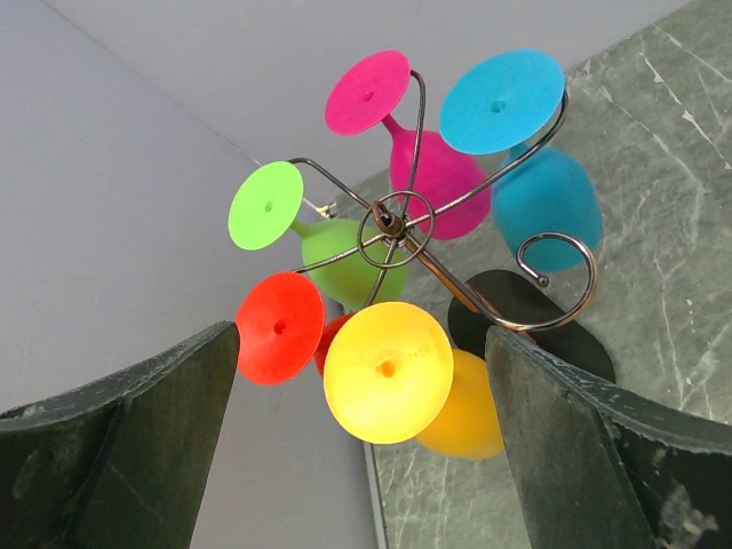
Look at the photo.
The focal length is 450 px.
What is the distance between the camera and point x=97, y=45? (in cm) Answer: roughly 50.4 centimetres
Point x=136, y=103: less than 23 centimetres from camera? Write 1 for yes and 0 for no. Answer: 0
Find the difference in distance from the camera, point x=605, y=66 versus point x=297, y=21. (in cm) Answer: roughly 8.7 centimetres
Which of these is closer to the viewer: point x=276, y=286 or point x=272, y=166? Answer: point x=276, y=286
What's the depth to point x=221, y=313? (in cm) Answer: roughly 49.9 centimetres
